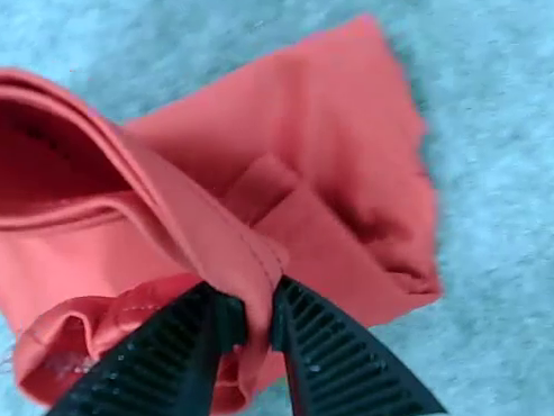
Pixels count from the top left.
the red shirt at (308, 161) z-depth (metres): 0.210
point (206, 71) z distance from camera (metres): 0.213
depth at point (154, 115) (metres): 0.205
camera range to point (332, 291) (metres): 0.206
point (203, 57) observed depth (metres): 0.212
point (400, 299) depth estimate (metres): 0.209
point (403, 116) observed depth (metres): 0.214
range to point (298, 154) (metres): 0.209
